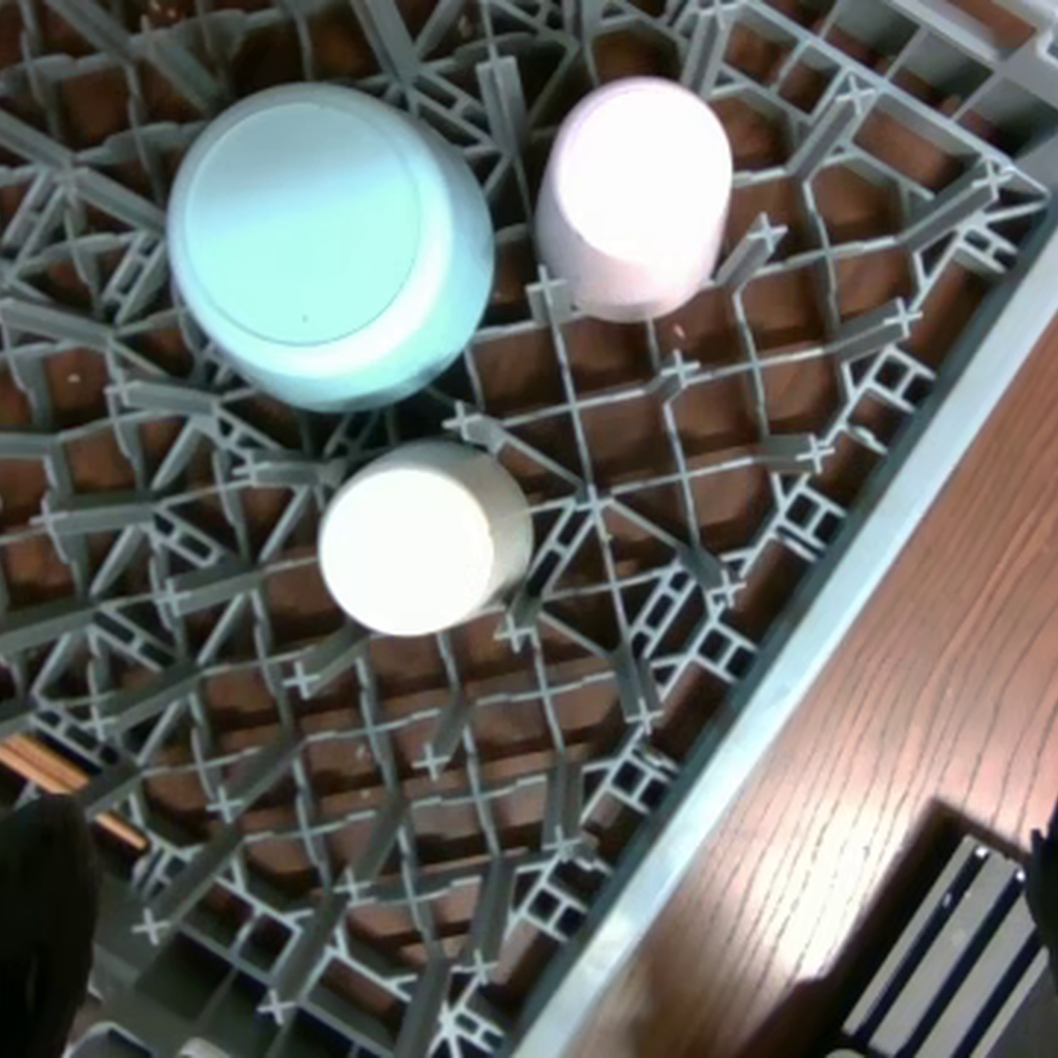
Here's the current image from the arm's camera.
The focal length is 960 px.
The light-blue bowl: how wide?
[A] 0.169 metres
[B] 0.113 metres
[B]
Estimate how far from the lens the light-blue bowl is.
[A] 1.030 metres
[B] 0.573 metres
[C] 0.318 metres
[C]
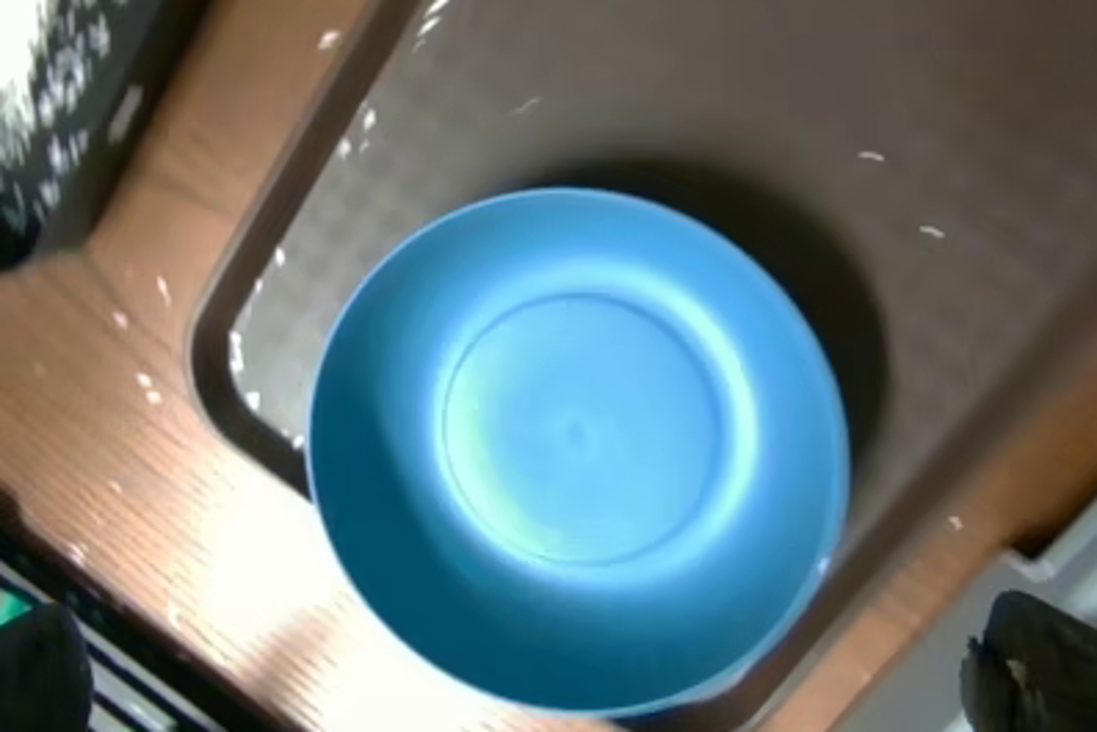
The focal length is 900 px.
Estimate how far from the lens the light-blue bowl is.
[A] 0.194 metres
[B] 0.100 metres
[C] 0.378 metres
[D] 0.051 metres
[C]
